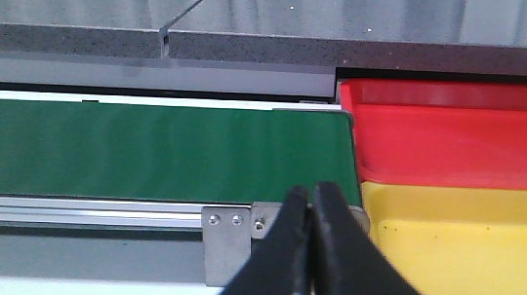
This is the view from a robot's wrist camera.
### how far till the fingertips are even with the yellow tray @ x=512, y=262
A: 41.4 cm
B: 81.3 cm
C: 159.5 cm
D: 21.1 cm
D

### If the gripper were to line up with the yellow tray, would it shift left or right?
A: left
B: right
B

### As viewed from the wrist camera, by how much is the yellow tray above or below the gripper's line?
A: up by 18.8 cm
B: down by 18.8 cm
B

